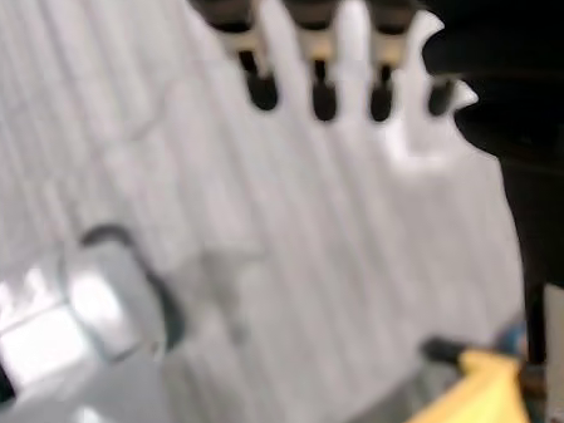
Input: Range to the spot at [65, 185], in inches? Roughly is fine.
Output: 21 inches
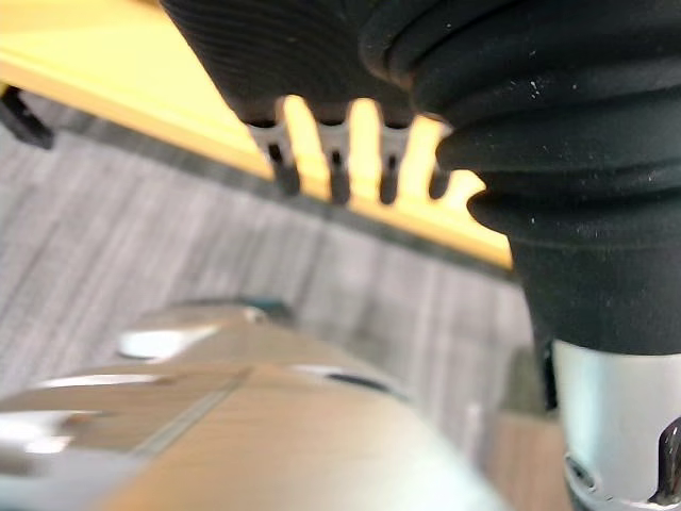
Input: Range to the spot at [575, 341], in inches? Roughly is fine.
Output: 3 inches
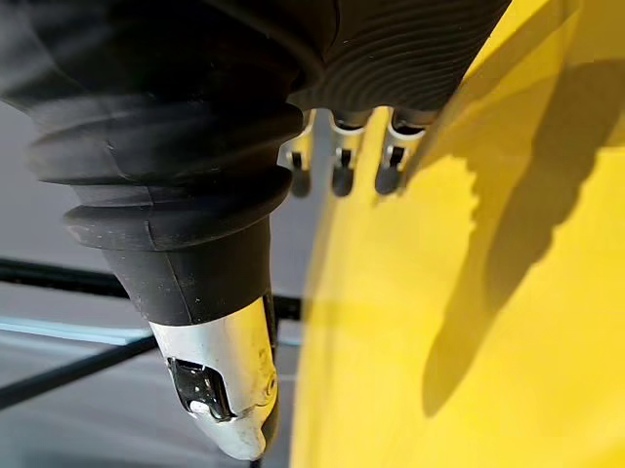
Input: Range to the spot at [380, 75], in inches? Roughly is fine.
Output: 3 inches
